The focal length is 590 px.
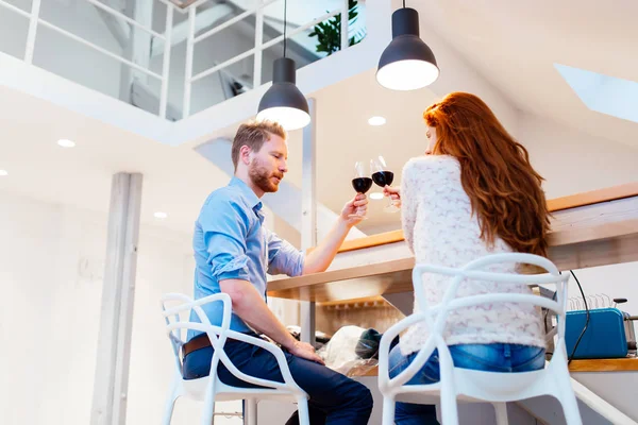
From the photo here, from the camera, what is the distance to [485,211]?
1.25 meters

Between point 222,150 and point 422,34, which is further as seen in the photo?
point 222,150

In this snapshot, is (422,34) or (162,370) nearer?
(422,34)

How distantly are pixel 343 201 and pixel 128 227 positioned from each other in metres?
2.18

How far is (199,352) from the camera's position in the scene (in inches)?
58.9

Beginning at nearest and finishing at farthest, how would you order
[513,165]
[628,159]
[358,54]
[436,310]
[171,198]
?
[436,310], [513,165], [358,54], [628,159], [171,198]

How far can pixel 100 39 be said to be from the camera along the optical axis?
5406mm

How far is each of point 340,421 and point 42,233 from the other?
15.5 ft

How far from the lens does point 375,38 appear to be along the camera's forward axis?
3277 millimetres

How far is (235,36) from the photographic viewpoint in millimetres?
6832

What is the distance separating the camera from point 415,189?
1357 millimetres

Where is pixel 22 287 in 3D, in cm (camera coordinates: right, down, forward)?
(-256, 65, 509)

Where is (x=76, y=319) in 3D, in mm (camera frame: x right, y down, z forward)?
(-2223, 978, 5395)

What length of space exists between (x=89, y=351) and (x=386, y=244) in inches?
166

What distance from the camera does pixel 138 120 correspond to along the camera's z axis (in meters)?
4.16

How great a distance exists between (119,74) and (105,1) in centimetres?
75

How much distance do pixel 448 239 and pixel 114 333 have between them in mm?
3789

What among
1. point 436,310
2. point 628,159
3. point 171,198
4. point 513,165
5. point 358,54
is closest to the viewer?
point 436,310

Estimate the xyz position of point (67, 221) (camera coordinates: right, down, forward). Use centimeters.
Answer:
(-237, 9, 556)

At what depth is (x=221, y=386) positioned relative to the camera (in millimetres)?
1422

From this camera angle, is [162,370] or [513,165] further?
[162,370]

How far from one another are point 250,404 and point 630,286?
309 cm

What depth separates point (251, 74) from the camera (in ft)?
21.9
